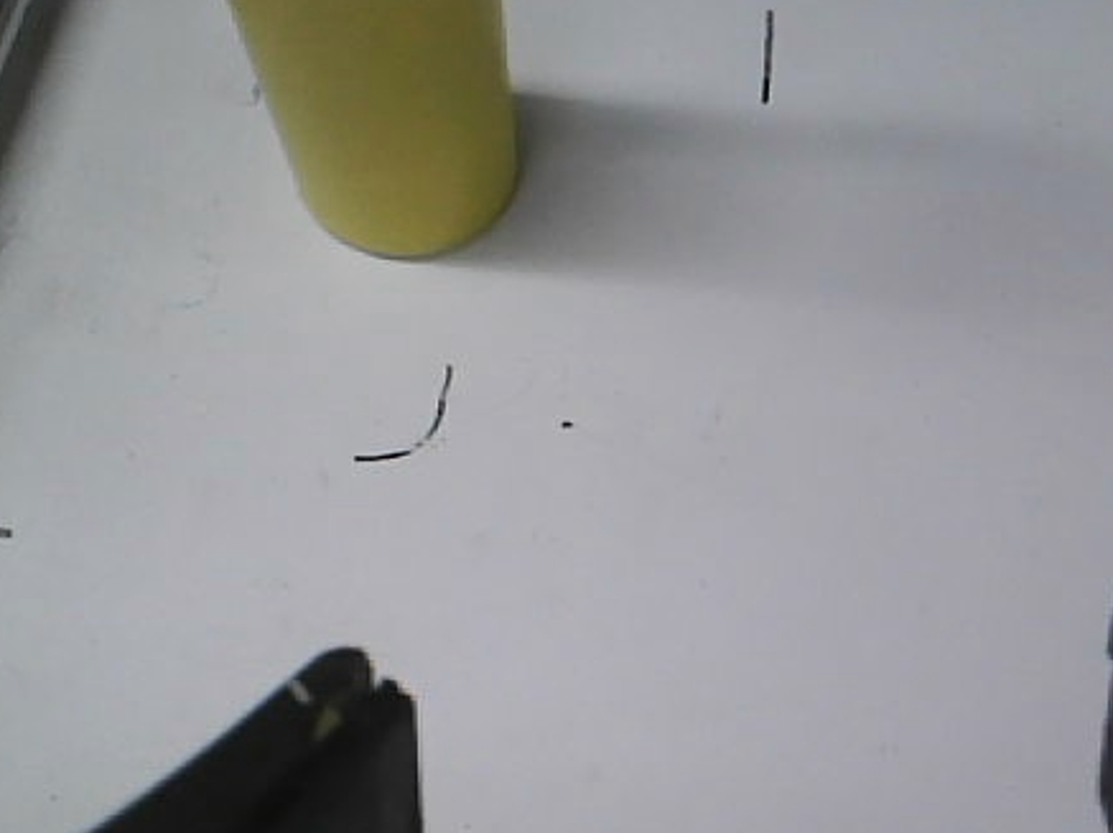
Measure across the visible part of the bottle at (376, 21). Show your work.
Physical size ~ 6.0 cm
Edge pixels: (242, 36), (500, 8)
Size in pixels = sqrt((500 - 242)**2 + (36 - 8)**2) = 260 px
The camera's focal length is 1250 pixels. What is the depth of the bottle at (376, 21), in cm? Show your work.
Depth = focal length * physical size / size in pixels = 1250 * 6.0 / 260 = 28.8 cm
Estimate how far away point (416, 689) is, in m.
0.312
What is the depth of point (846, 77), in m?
0.409
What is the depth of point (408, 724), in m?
0.115
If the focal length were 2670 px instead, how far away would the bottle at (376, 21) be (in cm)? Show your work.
Depth = focal length * physical size / size in pixels = 2670 * 6.0 / 260 = 61.6 cm
